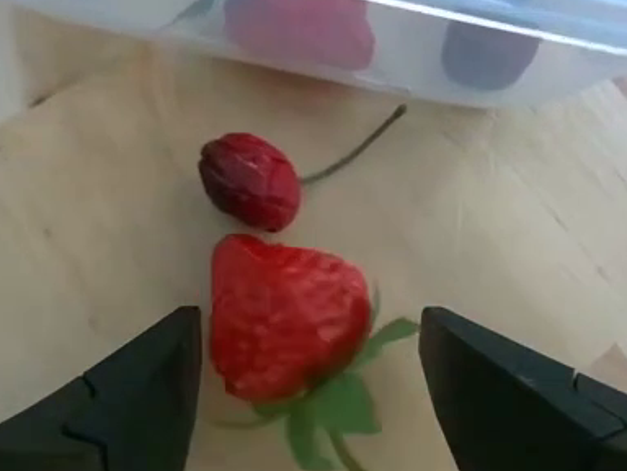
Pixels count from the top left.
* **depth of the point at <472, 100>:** 5.2 inches
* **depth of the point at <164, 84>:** 4.9 inches
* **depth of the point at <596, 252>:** 5.1 inches
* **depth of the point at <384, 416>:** 4.5 inches
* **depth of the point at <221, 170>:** 4.1 inches
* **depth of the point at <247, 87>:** 5.0 inches
